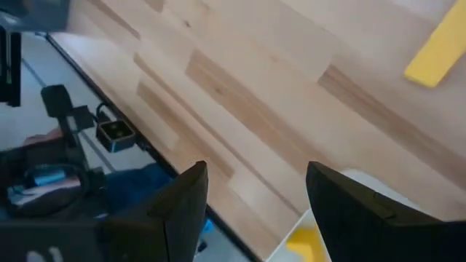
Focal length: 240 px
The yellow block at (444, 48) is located 17.5 centimeters from the end effector's fingertips.
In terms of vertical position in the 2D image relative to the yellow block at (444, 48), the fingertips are further down.
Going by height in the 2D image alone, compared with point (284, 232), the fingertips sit higher.
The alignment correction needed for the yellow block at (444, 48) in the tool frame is 14.2 centimeters to the right and 5.4 centimeters up.
